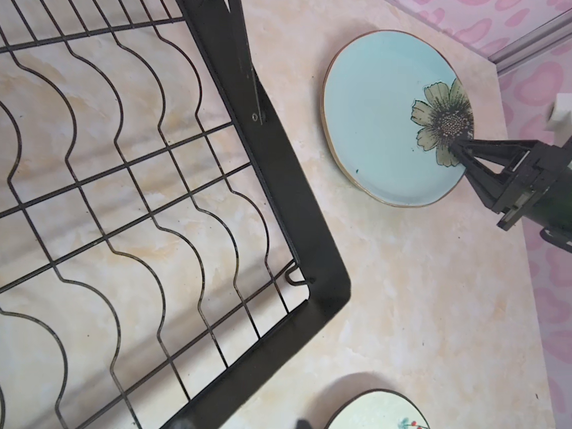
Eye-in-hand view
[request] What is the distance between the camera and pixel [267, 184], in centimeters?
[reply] 29.3
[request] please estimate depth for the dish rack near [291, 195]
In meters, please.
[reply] 0.281
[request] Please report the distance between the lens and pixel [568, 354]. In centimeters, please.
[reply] 63.3
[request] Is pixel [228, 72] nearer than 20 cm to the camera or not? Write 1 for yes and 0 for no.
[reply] 0
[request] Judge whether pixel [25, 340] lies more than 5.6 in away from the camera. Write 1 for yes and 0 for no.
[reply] 1
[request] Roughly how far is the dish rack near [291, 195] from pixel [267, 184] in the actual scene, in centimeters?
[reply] 2.5
